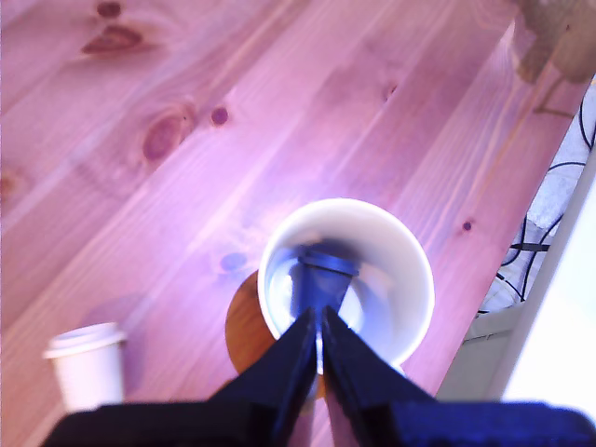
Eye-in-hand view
**which one closer to camera, pixel (404, 282) or pixel (222, 112)?
A. pixel (404, 282)
B. pixel (222, 112)**
A

**How far off is pixel (400, 335) from whoever took this picture?
A. 37.0 centimetres
B. 20.5 centimetres**
B

**Of pixel (80, 357) and pixel (189, 168), which has the smaller depth?
A. pixel (80, 357)
B. pixel (189, 168)**
A

